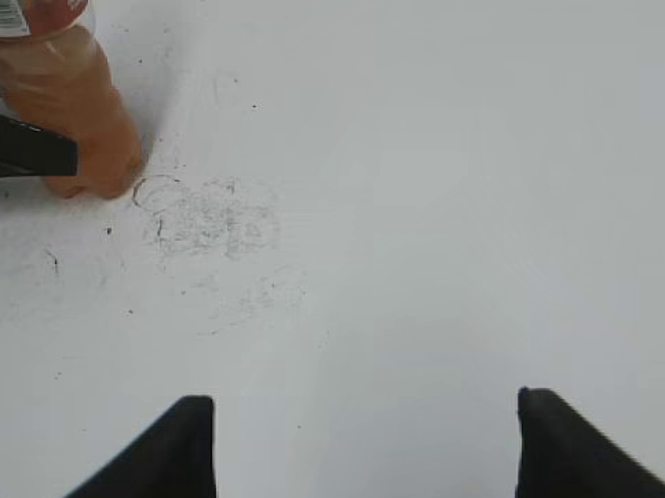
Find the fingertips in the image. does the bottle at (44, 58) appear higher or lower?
Higher.
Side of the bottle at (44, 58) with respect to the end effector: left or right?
Left.
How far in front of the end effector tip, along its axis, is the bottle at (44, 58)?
9.4 in.
